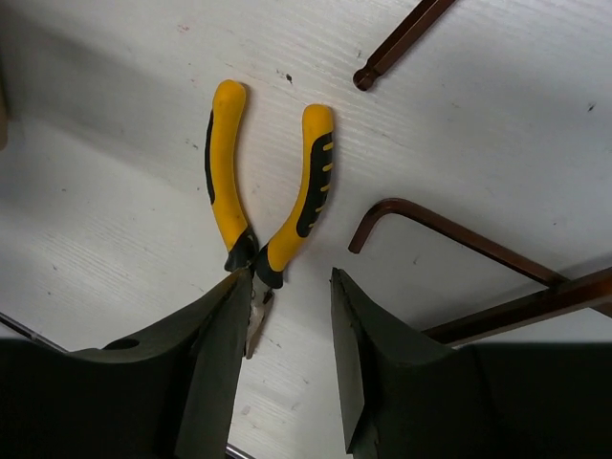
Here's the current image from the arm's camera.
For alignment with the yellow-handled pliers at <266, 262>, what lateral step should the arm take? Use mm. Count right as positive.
-14
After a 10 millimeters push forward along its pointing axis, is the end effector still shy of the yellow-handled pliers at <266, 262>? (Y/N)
Y.
